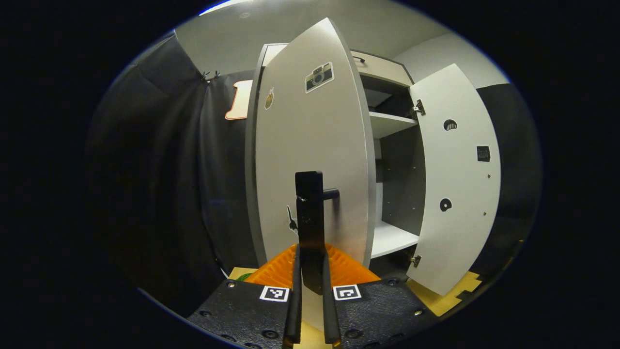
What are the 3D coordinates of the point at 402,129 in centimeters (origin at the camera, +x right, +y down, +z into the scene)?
(34.0, -19.7, 47.5)

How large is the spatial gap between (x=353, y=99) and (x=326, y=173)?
8.1 cm

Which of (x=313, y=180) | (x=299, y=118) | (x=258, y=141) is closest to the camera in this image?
(x=313, y=180)

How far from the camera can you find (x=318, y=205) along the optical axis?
102 millimetres

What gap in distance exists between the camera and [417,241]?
391 millimetres

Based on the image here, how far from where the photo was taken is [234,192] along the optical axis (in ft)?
2.233

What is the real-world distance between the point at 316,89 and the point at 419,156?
1.433ft

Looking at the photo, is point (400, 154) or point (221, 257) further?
point (221, 257)

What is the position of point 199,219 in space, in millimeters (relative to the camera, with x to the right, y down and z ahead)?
(-563, 250, 618)

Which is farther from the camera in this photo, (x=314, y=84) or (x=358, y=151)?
(x=314, y=84)

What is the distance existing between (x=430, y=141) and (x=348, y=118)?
39.9 cm

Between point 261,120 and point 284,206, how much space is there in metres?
0.187

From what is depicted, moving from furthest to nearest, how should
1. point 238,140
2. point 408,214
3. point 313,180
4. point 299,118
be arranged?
point 238,140, point 408,214, point 299,118, point 313,180

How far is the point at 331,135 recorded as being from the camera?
13.7 cm

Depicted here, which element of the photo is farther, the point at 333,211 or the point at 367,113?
the point at 333,211

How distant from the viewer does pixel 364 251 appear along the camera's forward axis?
0.357 feet

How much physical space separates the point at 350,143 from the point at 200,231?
2.754ft

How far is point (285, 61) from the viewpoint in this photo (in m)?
0.213

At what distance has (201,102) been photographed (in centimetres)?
61.5

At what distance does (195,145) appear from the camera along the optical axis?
62.5 centimetres

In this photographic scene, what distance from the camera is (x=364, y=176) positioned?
11.2 centimetres

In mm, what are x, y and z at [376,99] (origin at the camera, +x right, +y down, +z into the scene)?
(275, -365, 526)

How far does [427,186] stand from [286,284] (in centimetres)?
48.5
